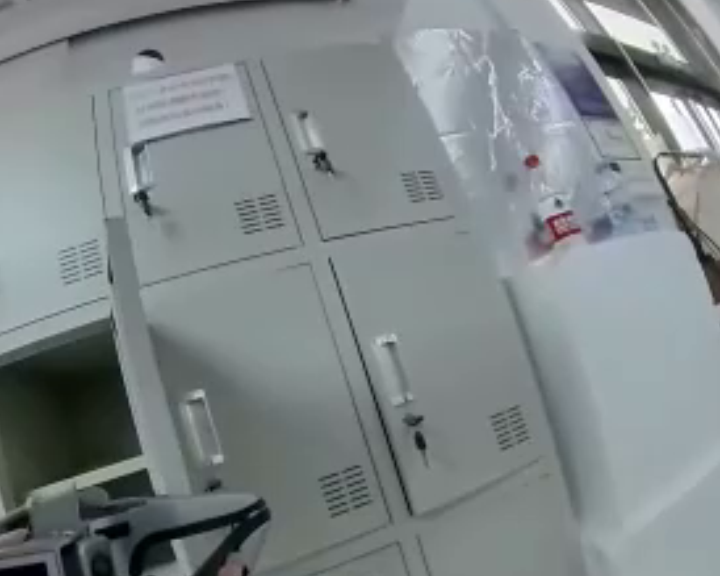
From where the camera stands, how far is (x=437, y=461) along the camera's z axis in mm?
544

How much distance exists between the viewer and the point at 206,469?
467 mm

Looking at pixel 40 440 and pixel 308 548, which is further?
pixel 40 440

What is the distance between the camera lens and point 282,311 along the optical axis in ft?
1.886

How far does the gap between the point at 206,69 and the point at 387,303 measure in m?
0.565

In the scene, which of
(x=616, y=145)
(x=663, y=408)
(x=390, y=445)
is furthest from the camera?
(x=616, y=145)

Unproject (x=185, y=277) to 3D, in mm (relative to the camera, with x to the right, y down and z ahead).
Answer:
(-257, -23, 563)

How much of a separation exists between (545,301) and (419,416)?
0.304m

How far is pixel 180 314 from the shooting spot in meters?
0.541

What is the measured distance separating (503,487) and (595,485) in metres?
0.177

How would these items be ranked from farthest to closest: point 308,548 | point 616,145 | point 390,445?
point 616,145
point 390,445
point 308,548

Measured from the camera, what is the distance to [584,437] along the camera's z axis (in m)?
0.590

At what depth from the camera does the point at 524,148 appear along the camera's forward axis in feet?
2.762

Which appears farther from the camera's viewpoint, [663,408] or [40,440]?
[663,408]

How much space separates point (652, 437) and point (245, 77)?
98.9cm

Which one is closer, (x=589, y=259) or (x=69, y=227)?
(x=69, y=227)

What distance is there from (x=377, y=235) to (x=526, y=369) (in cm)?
33.3

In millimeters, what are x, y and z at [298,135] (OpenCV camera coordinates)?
(-104, -269, 697)

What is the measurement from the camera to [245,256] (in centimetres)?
59.5

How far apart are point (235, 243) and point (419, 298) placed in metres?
0.297

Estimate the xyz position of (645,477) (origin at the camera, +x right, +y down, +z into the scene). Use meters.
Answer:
(0.507, 0.299, 0.558)

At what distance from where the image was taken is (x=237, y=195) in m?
0.630

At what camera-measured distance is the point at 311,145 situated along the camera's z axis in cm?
69.5
